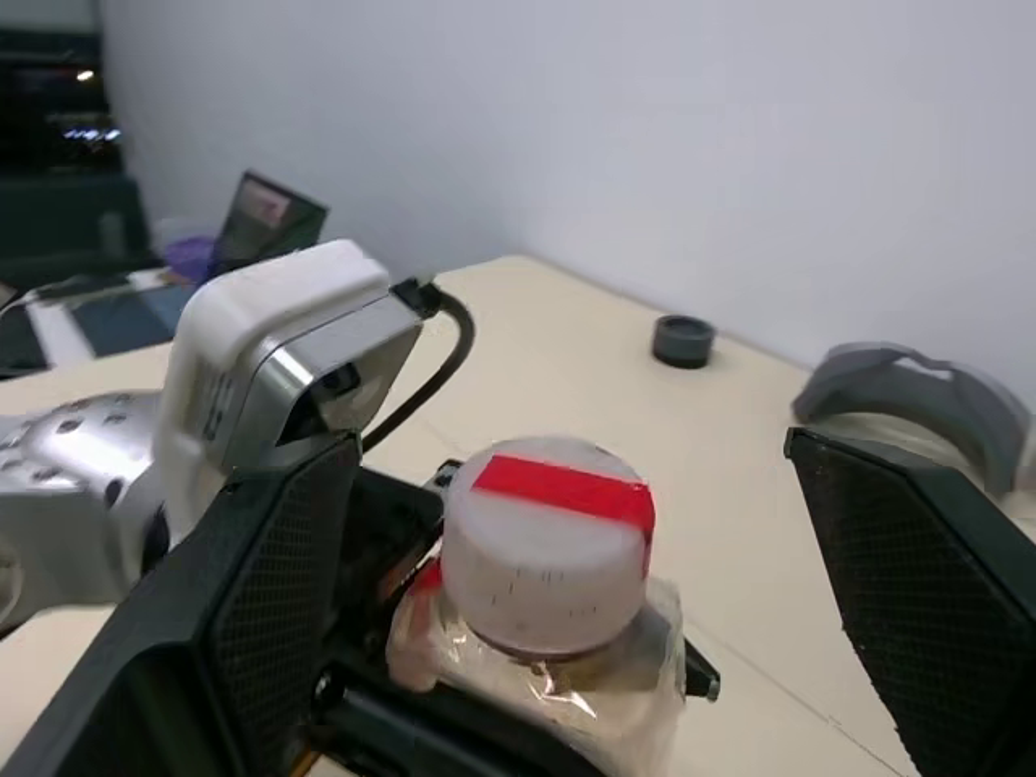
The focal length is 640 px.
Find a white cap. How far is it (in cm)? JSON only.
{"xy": [544, 578], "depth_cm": 9.5}
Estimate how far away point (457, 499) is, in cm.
10.9
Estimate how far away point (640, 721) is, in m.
0.11
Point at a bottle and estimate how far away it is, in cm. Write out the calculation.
Location: (541, 615)
Edges: (521, 714), (627, 467)
Size in the image = sqrt((627 - 521)**2 + (714 - 467)**2) = 269 px
Real size ~ 4.5 cm
Depth = focal length * real size / size in the image = 640 * 4.5 / 269 = 10.7 cm
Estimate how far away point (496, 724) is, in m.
0.11
